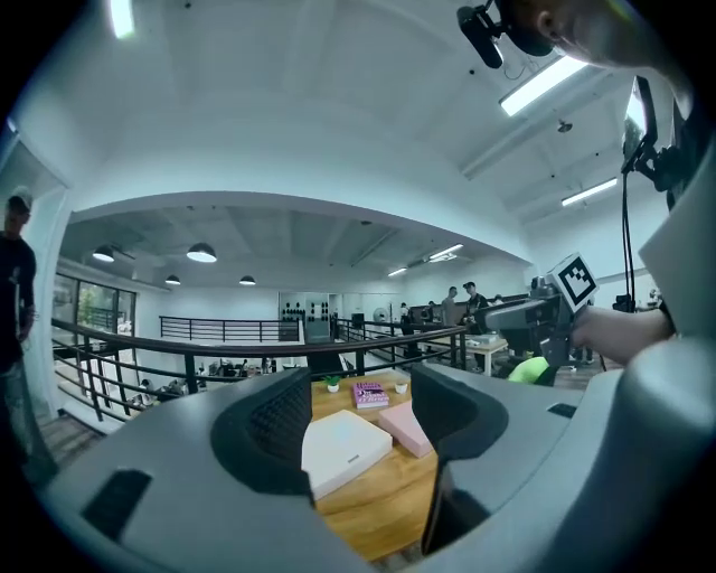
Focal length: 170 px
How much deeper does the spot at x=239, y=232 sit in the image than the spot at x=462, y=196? ~1.90 m
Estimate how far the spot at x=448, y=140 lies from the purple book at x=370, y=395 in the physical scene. ~3.14 m
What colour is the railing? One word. Black
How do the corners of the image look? The corners are dark from the fisheye lens's vignetting.
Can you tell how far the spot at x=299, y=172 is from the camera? ~1.24 m
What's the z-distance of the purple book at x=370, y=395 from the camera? ~0.78 m
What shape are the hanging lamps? Rounded domes
